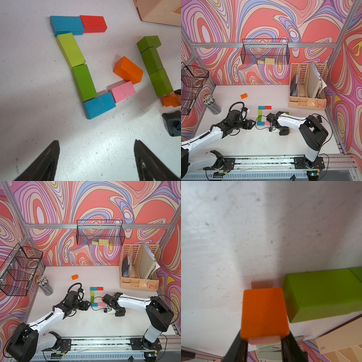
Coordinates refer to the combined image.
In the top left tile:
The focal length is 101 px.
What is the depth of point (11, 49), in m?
0.158
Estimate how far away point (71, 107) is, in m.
0.177
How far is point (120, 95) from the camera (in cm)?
20.9
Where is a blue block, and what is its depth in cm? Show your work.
Position in the image: (99, 104)
Edges: (84, 111), (114, 100)
Apparent size = sqrt((114 - 84)**2 + (111 - 100)**2) = 32 px
True size ~ 6.1 cm
Distance from the camera = focal length * true size / apparent size = 101 * 6.1 / 32 = 19.3 cm
